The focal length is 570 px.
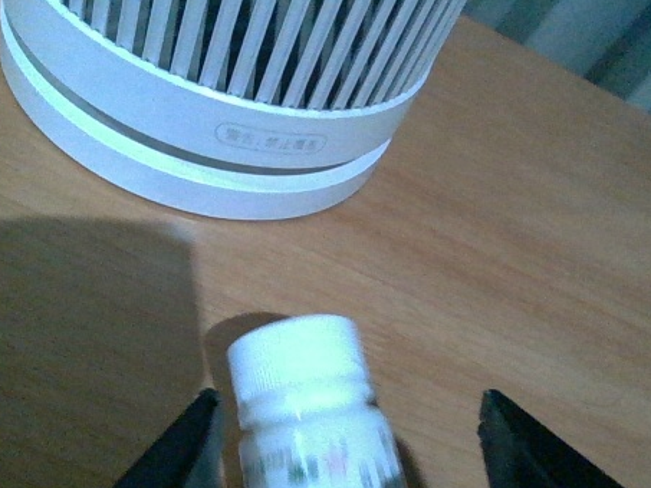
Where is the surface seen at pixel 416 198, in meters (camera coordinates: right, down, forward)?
(0.037, -0.018, 0.238)

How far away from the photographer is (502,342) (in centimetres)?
20.5

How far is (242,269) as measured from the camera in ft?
0.604

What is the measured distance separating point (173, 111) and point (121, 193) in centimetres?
3.9

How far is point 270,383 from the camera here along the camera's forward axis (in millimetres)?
120

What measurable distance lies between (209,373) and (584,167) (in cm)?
25.2

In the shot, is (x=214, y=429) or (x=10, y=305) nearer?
(x=214, y=429)

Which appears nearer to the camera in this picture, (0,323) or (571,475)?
(571,475)

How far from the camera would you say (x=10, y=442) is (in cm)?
12.3

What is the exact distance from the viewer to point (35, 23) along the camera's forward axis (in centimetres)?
16.2

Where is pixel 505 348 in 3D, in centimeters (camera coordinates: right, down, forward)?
(6.4, 3.7, 20.4)

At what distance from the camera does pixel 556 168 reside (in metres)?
0.306

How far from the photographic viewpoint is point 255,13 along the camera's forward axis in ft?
0.481

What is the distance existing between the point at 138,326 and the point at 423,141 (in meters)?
0.163

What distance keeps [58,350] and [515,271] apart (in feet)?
0.567

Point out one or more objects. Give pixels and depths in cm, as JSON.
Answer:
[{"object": "white slatted appliance", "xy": [243, 61], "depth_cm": 15.5}]

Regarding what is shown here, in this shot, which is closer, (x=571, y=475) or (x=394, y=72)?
(x=571, y=475)

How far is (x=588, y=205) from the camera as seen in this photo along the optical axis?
11.59 inches
